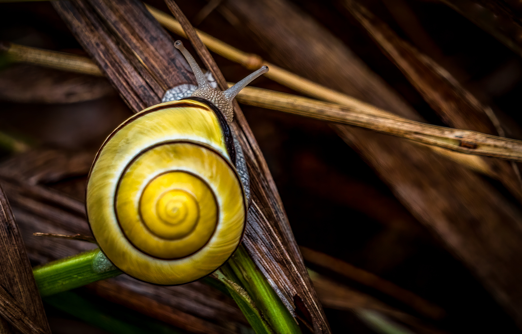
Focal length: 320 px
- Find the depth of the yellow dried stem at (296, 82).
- 41 millimetres.
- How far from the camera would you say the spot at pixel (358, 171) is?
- 48 millimetres.
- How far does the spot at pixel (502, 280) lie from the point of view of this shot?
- 40 millimetres.
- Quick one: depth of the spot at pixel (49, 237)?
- 39 millimetres.
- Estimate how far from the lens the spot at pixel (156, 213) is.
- 26 millimetres.
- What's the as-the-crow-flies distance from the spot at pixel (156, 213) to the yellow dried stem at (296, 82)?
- 24 millimetres.
